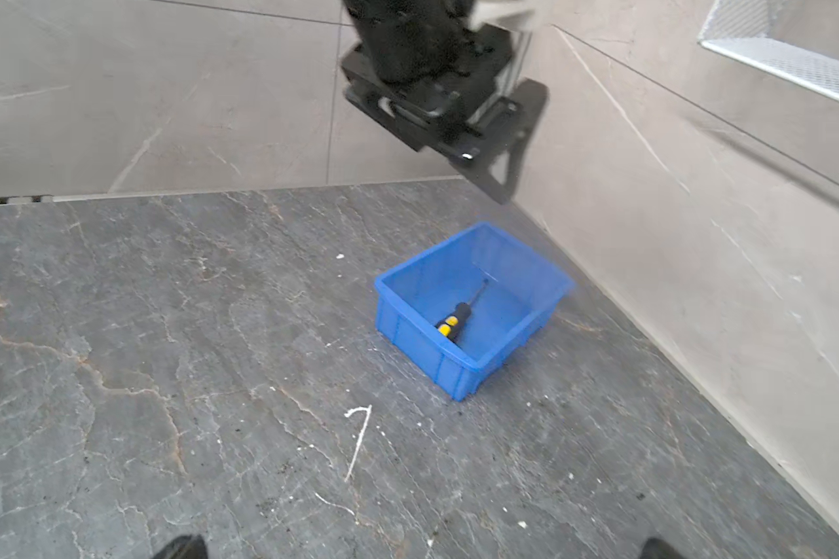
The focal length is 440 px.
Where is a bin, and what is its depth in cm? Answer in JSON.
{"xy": [418, 336], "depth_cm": 40.7}
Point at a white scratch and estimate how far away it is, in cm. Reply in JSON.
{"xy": [359, 443], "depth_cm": 36.4}
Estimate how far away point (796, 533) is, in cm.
39.7
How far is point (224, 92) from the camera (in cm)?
57.0
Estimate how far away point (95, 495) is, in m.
0.298
